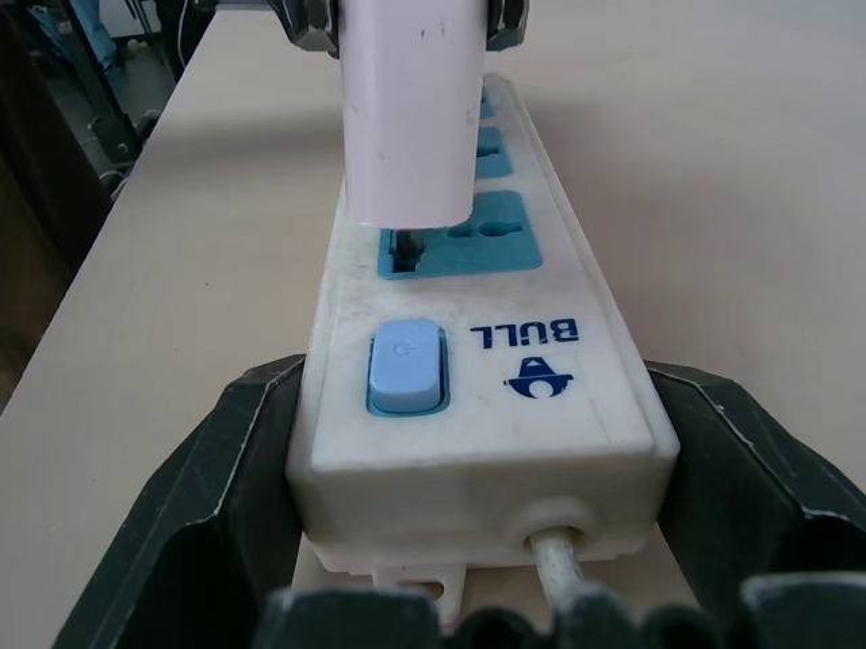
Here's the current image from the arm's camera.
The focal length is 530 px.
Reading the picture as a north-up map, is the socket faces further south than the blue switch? No.
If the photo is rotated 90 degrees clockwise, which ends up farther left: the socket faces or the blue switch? The blue switch.
